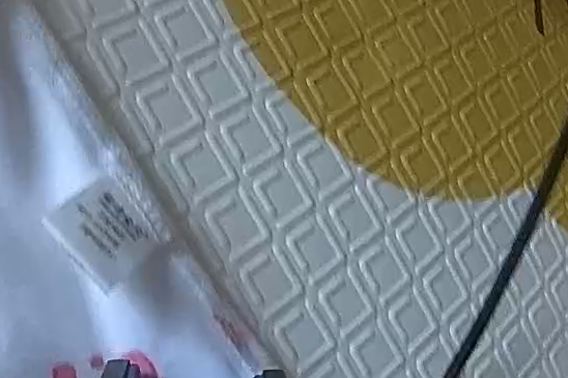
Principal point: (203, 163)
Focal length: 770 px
> Write the position of the small white care label relative to the camera as x, y, z, in centimetres, using the axes x right, y down, z forward.
(-1.9, 0.7, 15.3)
